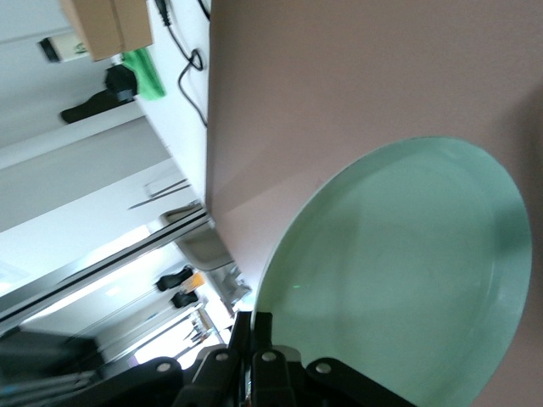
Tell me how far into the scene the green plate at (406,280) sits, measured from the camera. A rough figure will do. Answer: 7 inches
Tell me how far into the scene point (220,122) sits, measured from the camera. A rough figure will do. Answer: 23 inches
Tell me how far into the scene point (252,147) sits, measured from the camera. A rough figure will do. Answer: 20 inches
